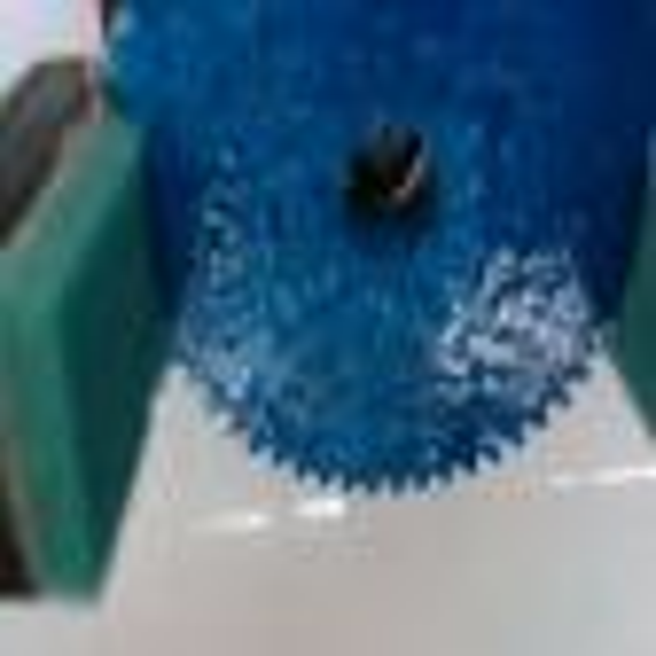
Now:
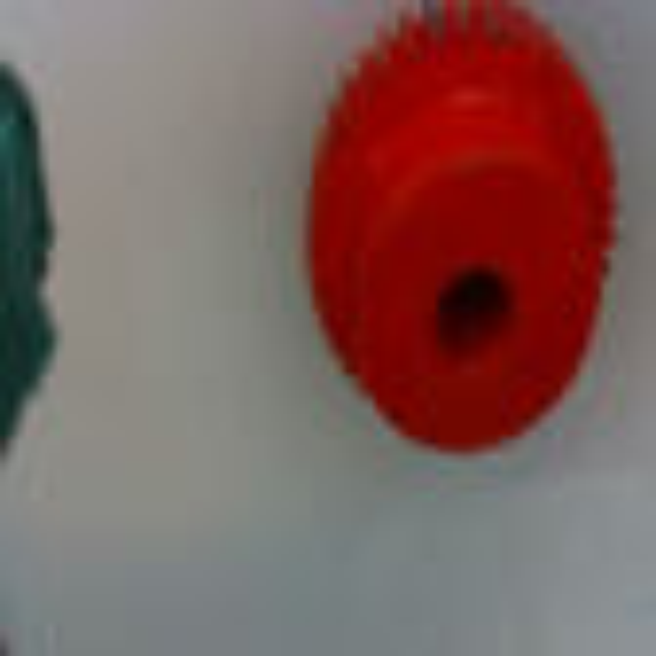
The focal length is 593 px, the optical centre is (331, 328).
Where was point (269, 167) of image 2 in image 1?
out of view
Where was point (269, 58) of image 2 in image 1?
out of view
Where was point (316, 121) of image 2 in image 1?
out of view
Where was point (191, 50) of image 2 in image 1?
out of view
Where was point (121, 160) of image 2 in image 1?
out of view
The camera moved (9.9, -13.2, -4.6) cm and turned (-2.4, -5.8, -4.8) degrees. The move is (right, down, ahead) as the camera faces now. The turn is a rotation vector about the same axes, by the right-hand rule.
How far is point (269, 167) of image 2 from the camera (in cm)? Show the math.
In image 1: out of view, so can't triangulate
Depth by eye ≈ 24.6 cm
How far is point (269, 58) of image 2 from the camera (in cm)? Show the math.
In image 1: out of view, so can't triangulate
Depth by eye ≈ 23.2 cm
